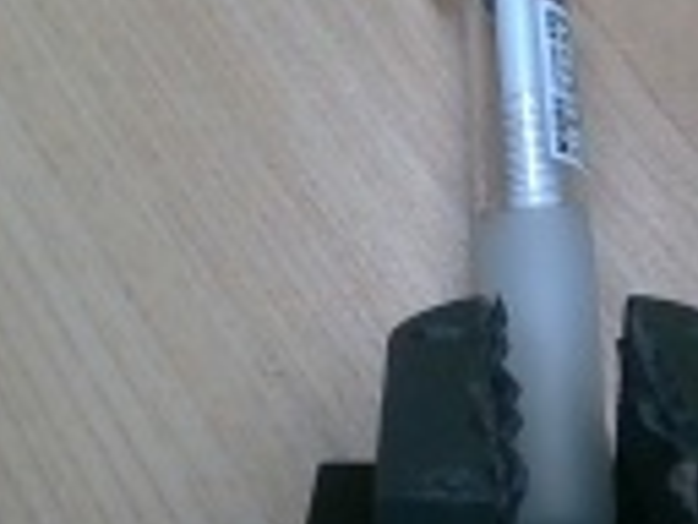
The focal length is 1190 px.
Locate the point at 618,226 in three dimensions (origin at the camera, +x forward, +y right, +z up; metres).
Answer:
(0.123, 0.029, 0.004)

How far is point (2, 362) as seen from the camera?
0.12 metres

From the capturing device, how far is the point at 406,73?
0.14m

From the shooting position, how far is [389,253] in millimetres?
125

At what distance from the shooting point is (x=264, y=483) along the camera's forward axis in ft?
0.37

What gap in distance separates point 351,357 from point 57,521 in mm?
32

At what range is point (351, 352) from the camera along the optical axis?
0.12 metres

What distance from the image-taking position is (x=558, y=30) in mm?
123

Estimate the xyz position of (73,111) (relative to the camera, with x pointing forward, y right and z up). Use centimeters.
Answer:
(13.8, -3.1, 1.7)

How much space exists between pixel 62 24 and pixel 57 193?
0.02 m

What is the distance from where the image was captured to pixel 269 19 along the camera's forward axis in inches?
5.59

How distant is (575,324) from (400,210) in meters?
0.04

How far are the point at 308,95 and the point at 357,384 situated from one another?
0.04 m

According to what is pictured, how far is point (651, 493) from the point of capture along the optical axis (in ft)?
0.27

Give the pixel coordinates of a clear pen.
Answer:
(531, 90)
